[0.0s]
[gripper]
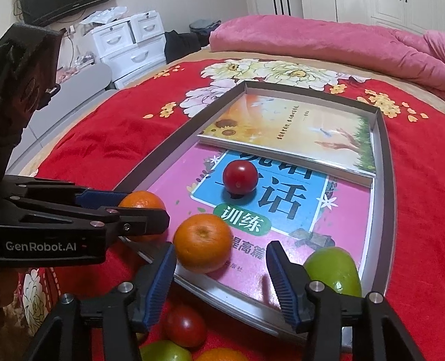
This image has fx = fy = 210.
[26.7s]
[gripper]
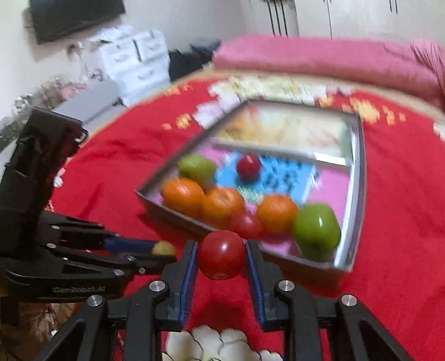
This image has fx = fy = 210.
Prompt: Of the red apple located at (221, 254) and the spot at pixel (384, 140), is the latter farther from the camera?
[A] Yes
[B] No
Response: [A] Yes

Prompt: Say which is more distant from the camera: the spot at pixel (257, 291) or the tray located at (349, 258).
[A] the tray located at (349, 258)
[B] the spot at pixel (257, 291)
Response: [A] the tray located at (349, 258)

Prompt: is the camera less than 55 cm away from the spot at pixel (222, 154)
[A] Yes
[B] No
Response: [A] Yes

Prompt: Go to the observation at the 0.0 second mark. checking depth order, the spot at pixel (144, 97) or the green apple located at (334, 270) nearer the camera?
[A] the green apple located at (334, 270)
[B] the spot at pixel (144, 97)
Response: [A] the green apple located at (334, 270)

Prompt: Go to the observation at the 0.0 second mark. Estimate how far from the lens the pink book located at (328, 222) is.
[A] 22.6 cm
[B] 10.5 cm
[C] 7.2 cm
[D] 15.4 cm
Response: [D] 15.4 cm

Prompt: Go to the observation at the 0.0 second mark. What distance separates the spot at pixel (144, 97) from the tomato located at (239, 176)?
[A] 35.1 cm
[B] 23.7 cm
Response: [A] 35.1 cm

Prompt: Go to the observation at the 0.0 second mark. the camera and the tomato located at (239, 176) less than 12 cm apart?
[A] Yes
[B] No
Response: [B] No

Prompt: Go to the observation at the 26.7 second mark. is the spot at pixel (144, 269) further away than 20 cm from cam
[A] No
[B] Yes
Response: [A] No

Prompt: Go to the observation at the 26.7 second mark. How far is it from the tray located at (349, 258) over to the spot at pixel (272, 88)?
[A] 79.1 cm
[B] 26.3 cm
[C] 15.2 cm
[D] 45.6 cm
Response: [D] 45.6 cm

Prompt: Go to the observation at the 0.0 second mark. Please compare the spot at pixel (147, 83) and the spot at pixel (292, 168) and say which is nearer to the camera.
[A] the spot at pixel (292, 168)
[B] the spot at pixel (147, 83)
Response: [A] the spot at pixel (292, 168)

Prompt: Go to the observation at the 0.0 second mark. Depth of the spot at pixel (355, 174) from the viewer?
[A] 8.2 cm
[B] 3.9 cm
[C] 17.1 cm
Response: [C] 17.1 cm

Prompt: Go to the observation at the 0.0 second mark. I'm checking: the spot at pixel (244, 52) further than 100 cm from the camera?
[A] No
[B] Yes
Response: [A] No

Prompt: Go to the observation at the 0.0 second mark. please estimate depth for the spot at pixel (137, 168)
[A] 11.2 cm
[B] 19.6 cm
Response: [B] 19.6 cm

